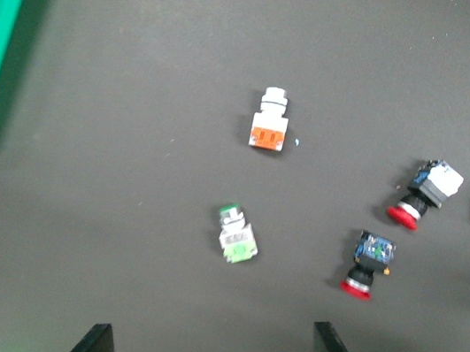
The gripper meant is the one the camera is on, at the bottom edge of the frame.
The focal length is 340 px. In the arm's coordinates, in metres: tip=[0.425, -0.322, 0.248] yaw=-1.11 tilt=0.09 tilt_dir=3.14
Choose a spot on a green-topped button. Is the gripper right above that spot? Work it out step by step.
Green-topped button: pixel (235, 238)
Where the gripper would land: (236, 235)
Offset right in the image ≈ 0.000 m
Offset up in the image ≈ -0.003 m
Image right, in the arm's axes = (cos(yaw), sin(yaw)) = (cos(-1.11), sin(-1.11)) = (0.445, -0.896)
Image up, in the arm's axes = (-sin(yaw), cos(yaw)) = (0.896, 0.445)
Move = offset right · image right + offset up · image up = 0.000 · (0.445, -0.896) + (-0.003) · (0.896, 0.445) = (-0.003, -0.001) m
Goal = tip + move = (0.425, -0.322) + (-0.003, -0.001) = (0.422, -0.323) m
Length of the move = √((-0.003)² + (-0.001)²) = 0.003 m
Lined up (within 0.02 m)? 0.003 < 0.02, so yes
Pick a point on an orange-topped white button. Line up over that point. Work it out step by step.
Orange-topped white button: pixel (269, 124)
Where the gripper would land: (236, 235)
Offset right in the image ≈ 0.038 m
Offset up in the image ≈ 0.122 m
Image right, in the arm's axes = (cos(yaw), sin(yaw)) = (cos(-1.11), sin(-1.11)) = (0.445, -0.896)
Image up, in the arm's axes = (-sin(yaw), cos(yaw)) = (0.896, 0.445)
Move = offset right · image right + offset up · image up = 0.038 · (0.445, -0.896) + 0.122 · (0.896, 0.445) = (0.126, 0.020) m
Goal = tip + move = (0.425, -0.322) + (0.126, 0.020) = (0.551, -0.302) m
Length of the move = √(0.126² + 0.020²) = 0.128 m
Lined up before the move (within 0.02 m)? 0.128 ≥ 0.02, so no
